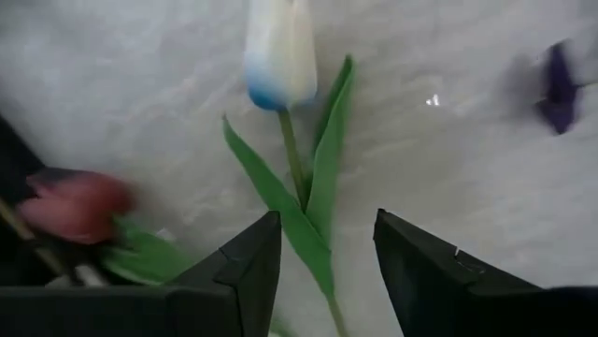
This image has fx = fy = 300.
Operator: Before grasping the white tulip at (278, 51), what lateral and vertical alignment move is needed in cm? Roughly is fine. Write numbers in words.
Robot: left: two centimetres / up: six centimetres
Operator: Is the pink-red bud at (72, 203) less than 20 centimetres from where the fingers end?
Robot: yes
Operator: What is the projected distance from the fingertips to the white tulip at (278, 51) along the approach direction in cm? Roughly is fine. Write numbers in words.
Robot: two centimetres
